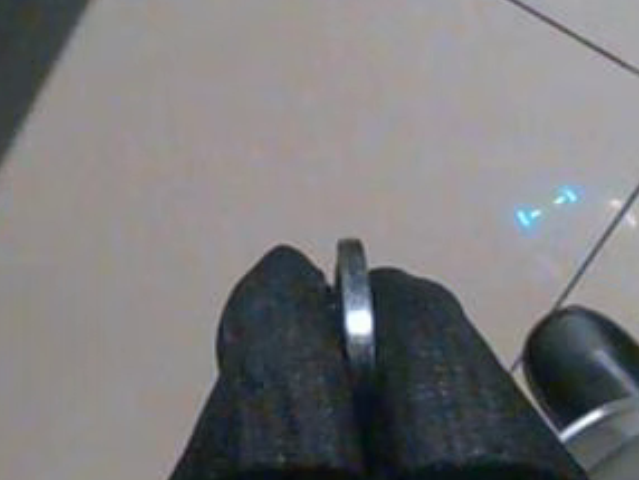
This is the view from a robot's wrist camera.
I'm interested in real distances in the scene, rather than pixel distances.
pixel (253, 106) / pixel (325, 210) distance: 8.9 cm
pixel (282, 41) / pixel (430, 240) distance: 17.0 cm
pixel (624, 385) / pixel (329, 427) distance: 54.2 cm
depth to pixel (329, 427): 6.9 cm
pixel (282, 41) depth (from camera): 62.3 cm
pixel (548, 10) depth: 59.2 cm
